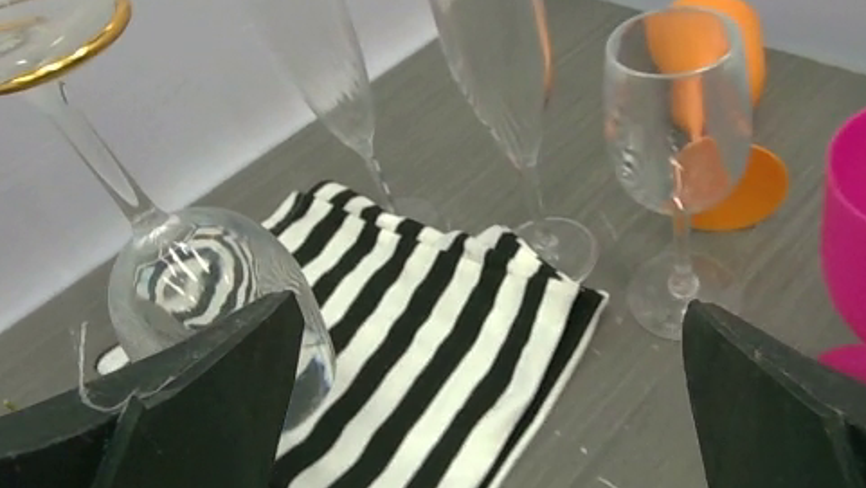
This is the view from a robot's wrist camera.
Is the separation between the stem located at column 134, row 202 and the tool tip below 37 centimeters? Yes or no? yes
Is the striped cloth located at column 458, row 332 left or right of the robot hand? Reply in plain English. Left, judging by the image.
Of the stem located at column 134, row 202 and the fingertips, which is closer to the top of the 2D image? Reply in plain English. The stem located at column 134, row 202 is nearer the top of the 2D image than the fingertips.
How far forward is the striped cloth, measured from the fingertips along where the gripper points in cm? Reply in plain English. About 14.9 centimeters, forward only.
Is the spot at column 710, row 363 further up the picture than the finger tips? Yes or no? No.
